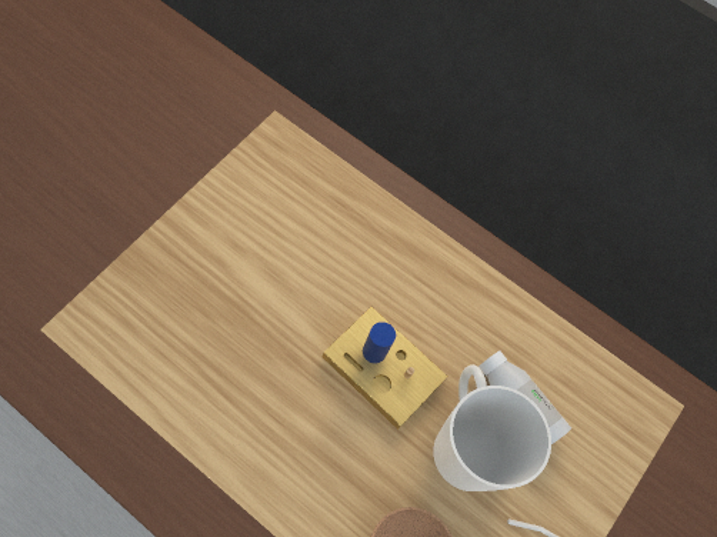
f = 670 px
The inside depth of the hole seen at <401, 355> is 0.9 centimetres.
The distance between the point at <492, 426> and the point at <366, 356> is 15.8 centimetres.
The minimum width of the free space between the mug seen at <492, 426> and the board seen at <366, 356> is 1.8 centimetres.
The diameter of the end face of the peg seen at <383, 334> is 2.8 centimetres.
